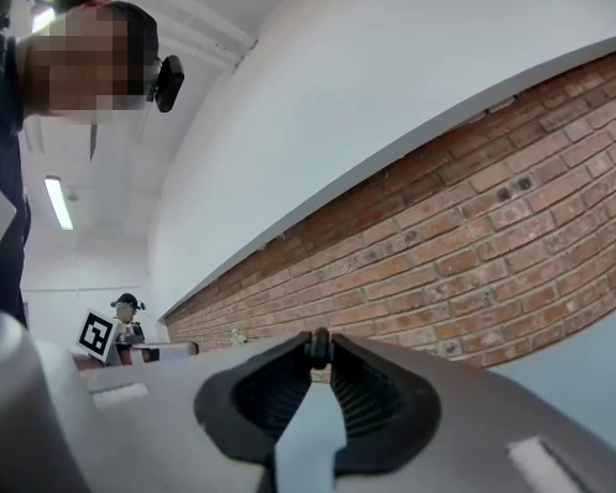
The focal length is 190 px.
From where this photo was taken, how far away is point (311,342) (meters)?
0.101 metres.
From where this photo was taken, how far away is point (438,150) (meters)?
0.444 metres.
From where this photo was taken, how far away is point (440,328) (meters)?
0.442 metres.
